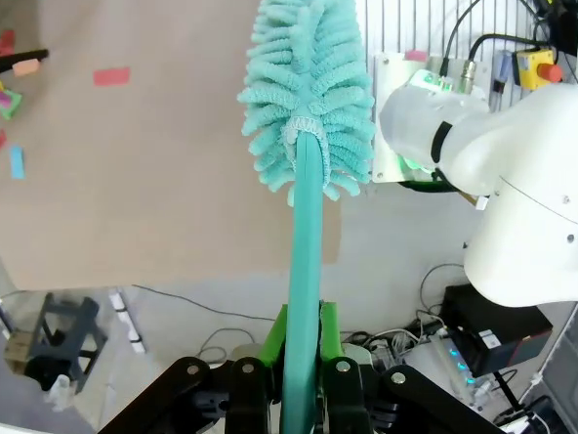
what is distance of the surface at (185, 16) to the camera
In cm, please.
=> Roughly 37.3 cm from the viewpoint.
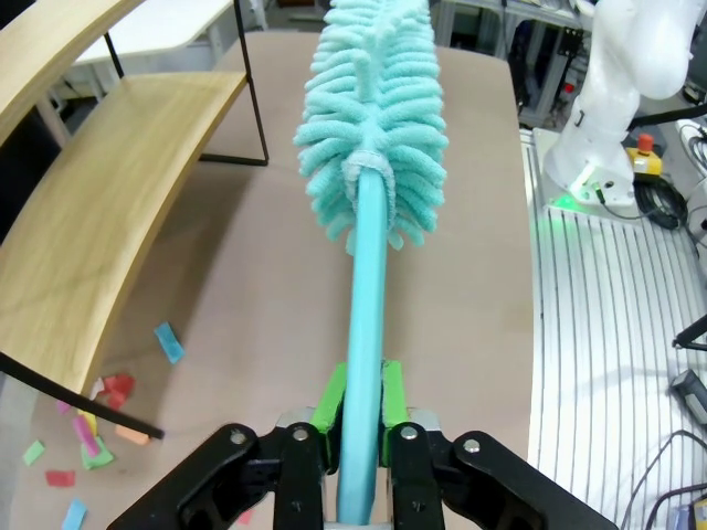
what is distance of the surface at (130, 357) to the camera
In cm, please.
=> Roughly 42.2 cm from the viewpoint.
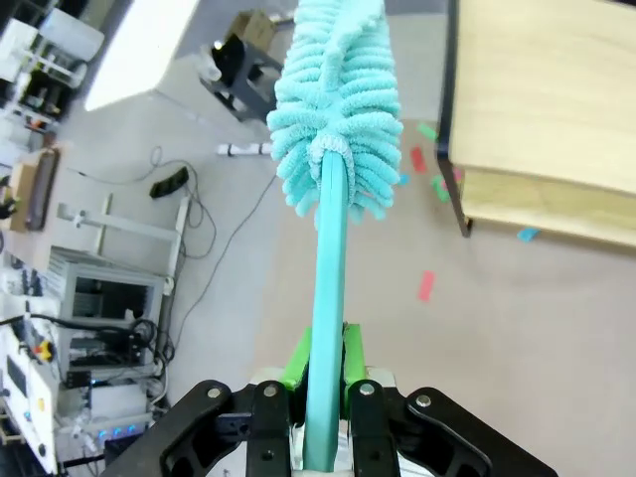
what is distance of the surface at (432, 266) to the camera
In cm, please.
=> Roughly 58.8 cm from the viewpoint.
